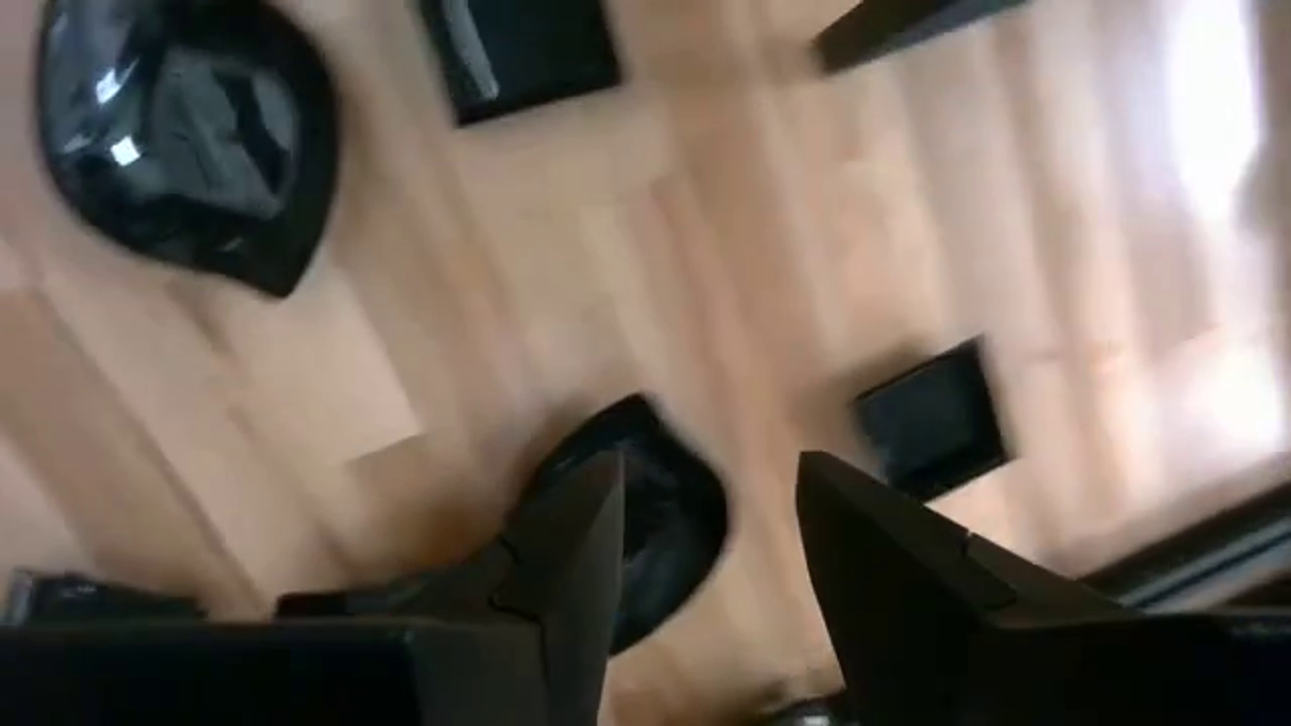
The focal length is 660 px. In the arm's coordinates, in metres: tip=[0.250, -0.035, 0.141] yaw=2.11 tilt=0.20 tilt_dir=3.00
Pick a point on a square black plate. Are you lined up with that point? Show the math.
Square black plate: pixel (924, 416)
Going straight down, the gripper lands at: (634, 332)
Error right in the picture ≈ 0.122 m
Error up in the picture ≈ -0.038 m
Picture right, in the arm's axes = (cos(yaw), sin(yaw)) = (cos(2.11), sin(2.11)) = (-0.513, 0.858)
Picture up, in the arm's axes = (-sin(yaw), cos(yaw)) = (-0.858, -0.513)
Move = error right * picture right + error up * picture up = 0.122 * (-0.513, 0.858) + (-0.038) * (-0.858, -0.513) = (-0.030, 0.124) m
Target = tip + move = (0.250, -0.035) + (-0.030, 0.124) = (0.220, 0.089) m
Length of the move = sqrt((-0.030)^2 + 0.124^2) = 0.128 m
Lined up (within 0.02 m)? 0.128 >= 0.02, so no
